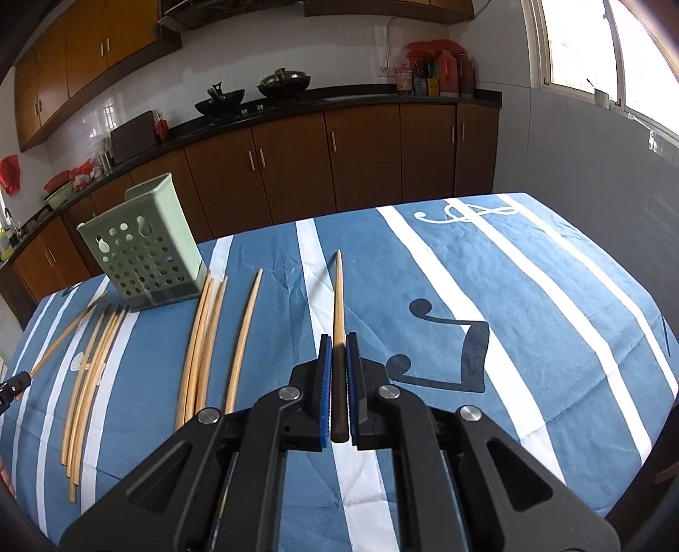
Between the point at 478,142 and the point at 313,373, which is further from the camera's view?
the point at 478,142

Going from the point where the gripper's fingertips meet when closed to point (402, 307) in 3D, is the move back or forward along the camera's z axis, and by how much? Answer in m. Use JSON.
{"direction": "forward", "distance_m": 0.120}

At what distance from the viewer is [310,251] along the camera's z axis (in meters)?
0.341

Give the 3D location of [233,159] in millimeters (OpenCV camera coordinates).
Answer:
(-560, -610, 1207)

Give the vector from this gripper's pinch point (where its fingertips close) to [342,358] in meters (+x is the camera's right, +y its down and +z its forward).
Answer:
(0.000, 0.002, -0.011)

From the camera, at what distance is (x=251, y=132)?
3.752ft

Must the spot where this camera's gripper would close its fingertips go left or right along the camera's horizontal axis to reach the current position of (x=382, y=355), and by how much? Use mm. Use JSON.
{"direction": "right", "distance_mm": 34}

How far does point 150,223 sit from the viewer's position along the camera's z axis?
216 millimetres

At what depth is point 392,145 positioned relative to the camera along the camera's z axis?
1337 mm

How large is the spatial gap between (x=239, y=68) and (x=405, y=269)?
6.188ft

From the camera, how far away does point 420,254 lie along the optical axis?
313 mm

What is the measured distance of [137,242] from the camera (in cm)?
22.4

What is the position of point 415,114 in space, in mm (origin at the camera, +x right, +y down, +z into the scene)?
(431, -907, 1235)

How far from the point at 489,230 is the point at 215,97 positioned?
1452 mm

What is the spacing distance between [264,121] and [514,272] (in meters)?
1.297

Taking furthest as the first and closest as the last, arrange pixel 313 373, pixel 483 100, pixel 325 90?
1. pixel 325 90
2. pixel 483 100
3. pixel 313 373

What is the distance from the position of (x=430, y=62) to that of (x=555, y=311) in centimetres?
196.0

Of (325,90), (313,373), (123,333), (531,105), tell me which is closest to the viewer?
(313,373)

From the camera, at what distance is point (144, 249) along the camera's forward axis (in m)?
0.233

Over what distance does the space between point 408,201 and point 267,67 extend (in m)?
1.361

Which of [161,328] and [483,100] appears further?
[483,100]

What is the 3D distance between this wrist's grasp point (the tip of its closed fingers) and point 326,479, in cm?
9.9

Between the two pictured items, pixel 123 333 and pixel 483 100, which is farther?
pixel 483 100

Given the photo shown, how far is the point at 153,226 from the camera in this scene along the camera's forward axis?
0.219 m

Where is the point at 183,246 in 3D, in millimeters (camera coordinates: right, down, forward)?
(-176, -33, 258)

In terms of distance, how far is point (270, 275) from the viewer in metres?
0.307

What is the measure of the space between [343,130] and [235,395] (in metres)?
1.364
